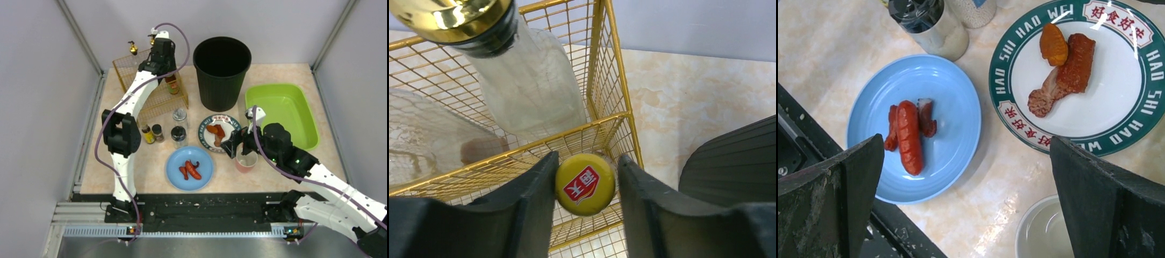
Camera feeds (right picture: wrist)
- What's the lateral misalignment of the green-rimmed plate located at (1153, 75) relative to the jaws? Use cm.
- My estimate is 19.9 cm right.
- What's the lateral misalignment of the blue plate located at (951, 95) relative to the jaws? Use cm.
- My estimate is 2.5 cm left.
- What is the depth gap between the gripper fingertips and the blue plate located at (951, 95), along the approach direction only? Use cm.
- Approximately 17.4 cm.
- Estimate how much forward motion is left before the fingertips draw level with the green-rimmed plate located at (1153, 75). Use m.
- Roughly 0.137 m ahead of the tips.
